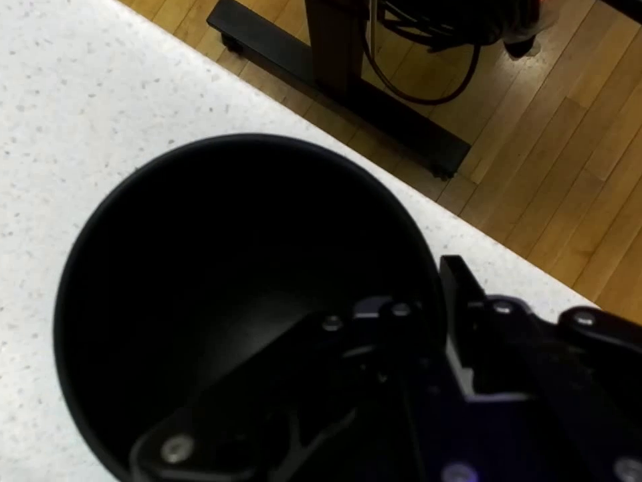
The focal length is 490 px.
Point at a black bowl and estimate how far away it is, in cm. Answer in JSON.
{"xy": [249, 233], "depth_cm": 20.6}
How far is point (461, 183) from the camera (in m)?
1.12
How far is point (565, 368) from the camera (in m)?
0.10
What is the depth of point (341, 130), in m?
1.13
